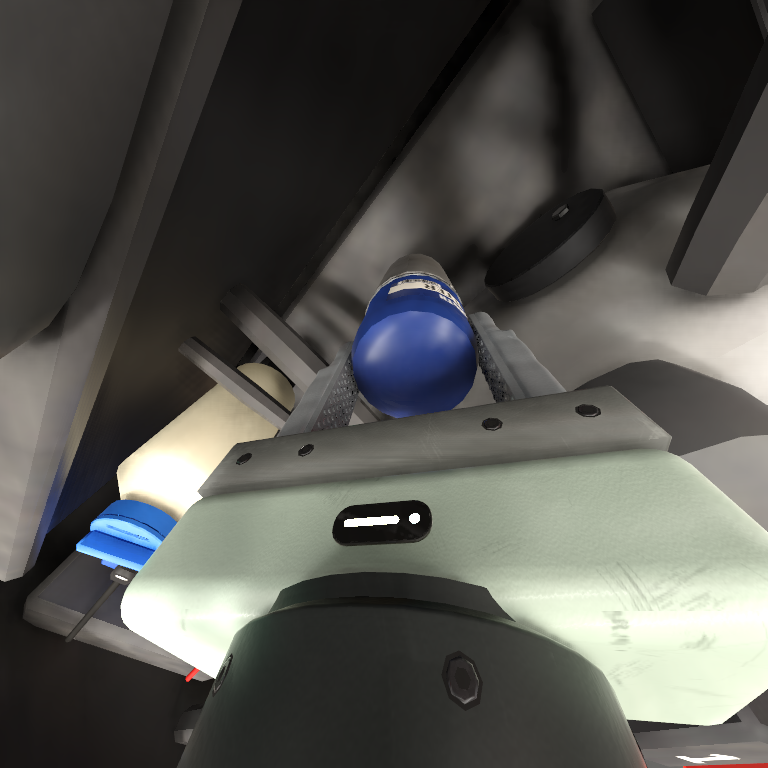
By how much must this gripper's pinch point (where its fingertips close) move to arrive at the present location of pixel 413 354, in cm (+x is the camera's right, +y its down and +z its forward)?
(-0.5, 1.1, -4.4)

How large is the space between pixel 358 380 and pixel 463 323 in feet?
0.212

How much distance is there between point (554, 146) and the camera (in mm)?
328

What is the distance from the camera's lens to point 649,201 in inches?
9.01

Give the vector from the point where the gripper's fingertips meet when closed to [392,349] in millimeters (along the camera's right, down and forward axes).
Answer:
(-16, 9, -44)

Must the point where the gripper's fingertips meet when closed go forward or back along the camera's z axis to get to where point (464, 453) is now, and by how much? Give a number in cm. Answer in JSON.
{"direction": "back", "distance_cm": 12.2}

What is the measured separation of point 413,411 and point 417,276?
0.318 ft

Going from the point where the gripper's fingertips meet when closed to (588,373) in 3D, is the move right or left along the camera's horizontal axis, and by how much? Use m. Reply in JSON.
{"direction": "right", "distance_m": 0.108}

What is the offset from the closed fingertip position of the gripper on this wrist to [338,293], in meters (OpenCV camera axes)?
(-0.094, -0.121, 0.261)

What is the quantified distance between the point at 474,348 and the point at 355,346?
0.208 feet

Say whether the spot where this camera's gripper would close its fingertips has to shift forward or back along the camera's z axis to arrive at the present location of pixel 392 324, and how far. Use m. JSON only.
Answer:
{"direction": "back", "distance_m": 0.048}

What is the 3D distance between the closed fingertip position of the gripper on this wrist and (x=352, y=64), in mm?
200

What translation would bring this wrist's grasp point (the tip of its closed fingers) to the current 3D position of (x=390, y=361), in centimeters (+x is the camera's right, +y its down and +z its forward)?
(-1.6, 1.5, -4.0)

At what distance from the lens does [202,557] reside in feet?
0.180

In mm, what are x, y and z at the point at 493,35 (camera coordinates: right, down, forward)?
(117, -371, 290)

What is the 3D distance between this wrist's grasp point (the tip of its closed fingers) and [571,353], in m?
0.110

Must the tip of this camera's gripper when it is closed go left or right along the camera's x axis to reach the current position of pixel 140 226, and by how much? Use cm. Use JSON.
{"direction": "left", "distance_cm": 10.5}

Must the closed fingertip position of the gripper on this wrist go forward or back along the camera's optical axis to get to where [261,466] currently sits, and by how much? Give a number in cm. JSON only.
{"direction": "back", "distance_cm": 10.6}

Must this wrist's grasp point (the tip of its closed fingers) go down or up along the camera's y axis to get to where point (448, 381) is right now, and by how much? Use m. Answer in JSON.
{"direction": "down", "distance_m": 0.025}

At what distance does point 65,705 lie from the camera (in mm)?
411
